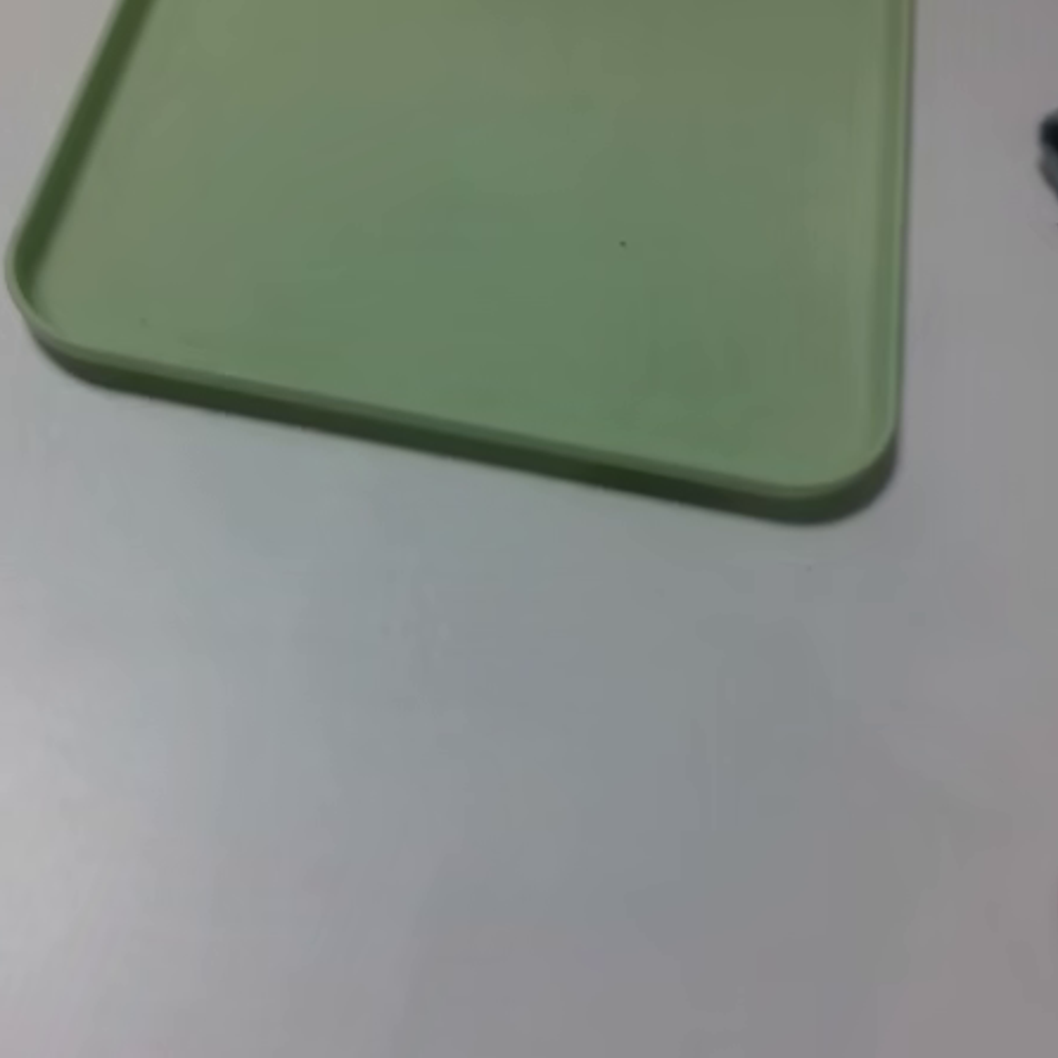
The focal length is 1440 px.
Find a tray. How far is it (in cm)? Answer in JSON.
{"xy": [475, 181], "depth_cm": 46.8}
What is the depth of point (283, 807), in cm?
35.9
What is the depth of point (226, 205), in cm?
45.5
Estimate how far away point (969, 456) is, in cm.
42.9
